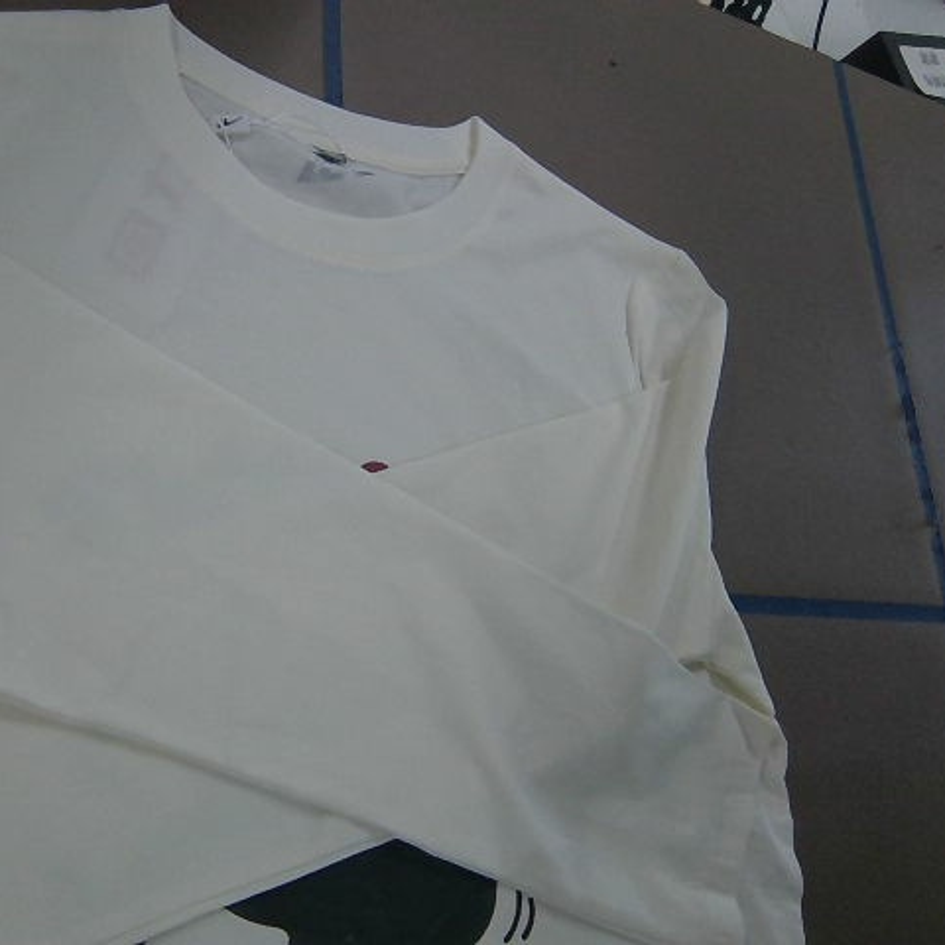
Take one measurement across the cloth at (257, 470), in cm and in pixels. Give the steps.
Real size ~ 35.6 cm
Edge pixels: (257, 73), (257, 890)
Size in pixels = 890 - 73 = 817 px
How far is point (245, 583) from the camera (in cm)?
36.2
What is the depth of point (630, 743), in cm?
41.6
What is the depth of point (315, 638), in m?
0.367
